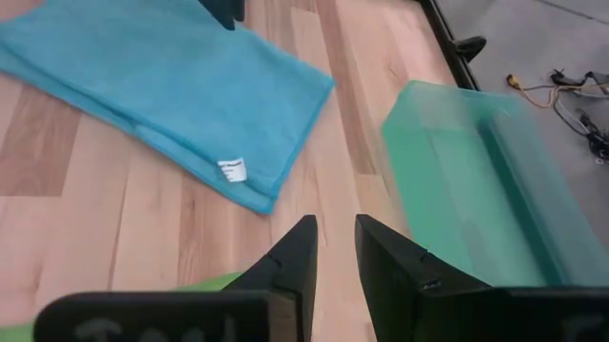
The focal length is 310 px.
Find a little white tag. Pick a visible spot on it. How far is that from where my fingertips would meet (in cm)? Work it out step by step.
Where the fingertips would meet: pixel (336, 225), depth ≈ 10.9 cm
Little white tag: pixel (232, 171), depth ≈ 28.7 cm
Forward = object depth - fingertip depth = 28.7 - 10.9 = 17.8 cm
Right of the fingertips ≈ -7.9 cm
Down from the fingertips ≈ -1.9 cm
Straight-line distance = √(forward² + right² + down²) = √(17.8² + (-7.9)² + (-1.9)²) = 19.6 cm
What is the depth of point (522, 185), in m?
0.396
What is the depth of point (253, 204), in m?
0.283
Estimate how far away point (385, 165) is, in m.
0.364
